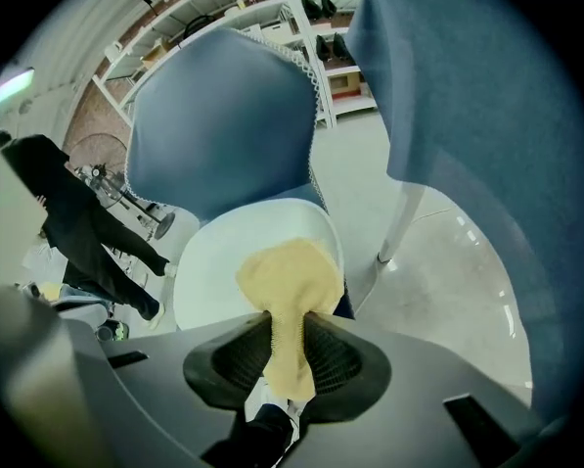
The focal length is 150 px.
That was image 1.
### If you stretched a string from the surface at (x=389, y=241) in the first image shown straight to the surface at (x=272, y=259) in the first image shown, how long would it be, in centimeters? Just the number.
51.4

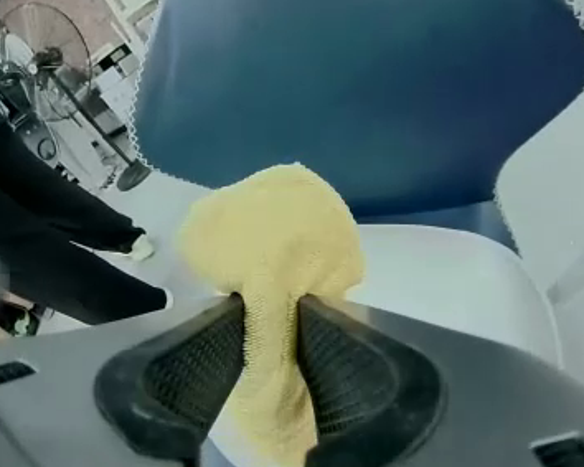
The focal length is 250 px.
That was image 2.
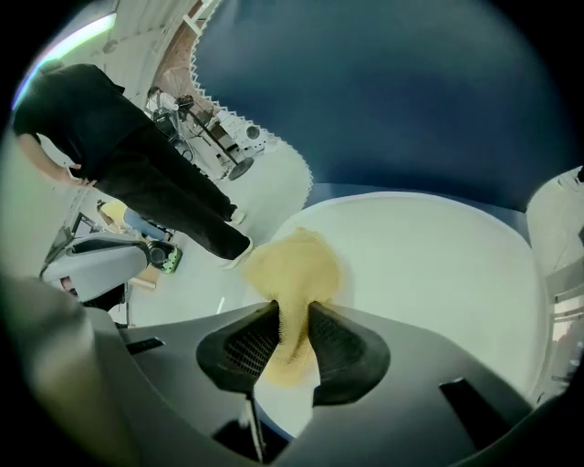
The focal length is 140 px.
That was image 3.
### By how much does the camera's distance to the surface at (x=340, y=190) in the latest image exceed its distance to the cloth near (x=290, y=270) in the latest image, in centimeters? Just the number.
10.1

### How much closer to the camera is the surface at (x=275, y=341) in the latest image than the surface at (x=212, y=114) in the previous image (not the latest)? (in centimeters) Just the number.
13.8

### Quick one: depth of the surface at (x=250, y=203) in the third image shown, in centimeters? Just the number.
116.0

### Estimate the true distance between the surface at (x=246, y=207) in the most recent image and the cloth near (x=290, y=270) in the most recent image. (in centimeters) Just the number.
116.7

